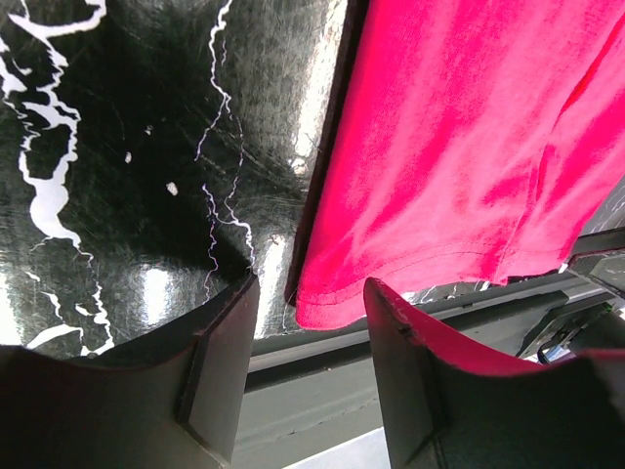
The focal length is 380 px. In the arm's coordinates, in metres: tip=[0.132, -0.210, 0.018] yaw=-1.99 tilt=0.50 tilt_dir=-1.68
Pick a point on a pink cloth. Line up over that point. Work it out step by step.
Pink cloth: at (479, 153)
Going straight down, the gripper lands at: (301, 275)
Error right in the image ≈ 0.079 m
Error up in the image ≈ 0.037 m
Image right, in the arm's axes = (cos(yaw), sin(yaw)) = (cos(-1.99), sin(-1.99)) = (-0.407, -0.913)
Image up, in the arm's axes = (-sin(yaw), cos(yaw)) = (0.913, -0.407)
Move = error right * image right + error up * image up = 0.079 * (-0.407, -0.913) + 0.037 * (0.913, -0.407) = (0.002, -0.087) m
New position = tip + move = (0.132, -0.210) + (0.002, -0.087) = (0.134, -0.297) m
Distance to move = sqrt(0.002^2 + (-0.087)^2) = 0.087 m
Lined up already (within 0.02 m)? 0.087 >= 0.02, so no
